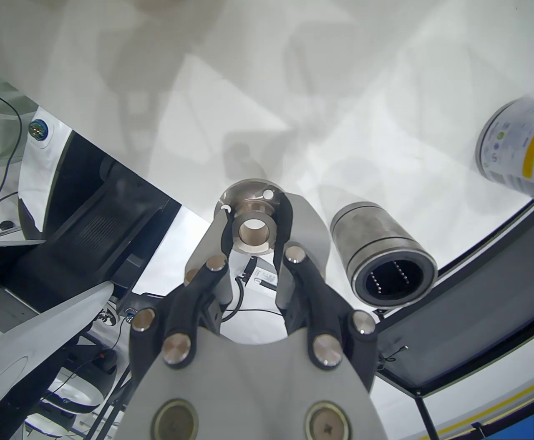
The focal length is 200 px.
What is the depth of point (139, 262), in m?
0.723
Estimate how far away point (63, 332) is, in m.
0.369
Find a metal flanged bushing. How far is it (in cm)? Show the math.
Location: (253, 201)
Edges: (241, 252), (251, 179)
Span in the image = √((251 − 241)² + (252 − 179)²) = 74 px
True span ≈ 5.0 cm
Distance from the camera = focal length × true span / span in the image = 200 × 5.0 / 74 = 13.5 cm
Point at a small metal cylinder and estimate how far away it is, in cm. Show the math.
Location: (390, 271)
Edges: (334, 216), (417, 300)
Span in the image = √((417 − 334)² + (300 − 216)²) = 118 px
True span ≈ 8.5 cm
Distance from the camera = focal length × true span / span in the image = 200 × 8.5 / 118 = 14.4 cm
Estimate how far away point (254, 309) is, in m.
1.056
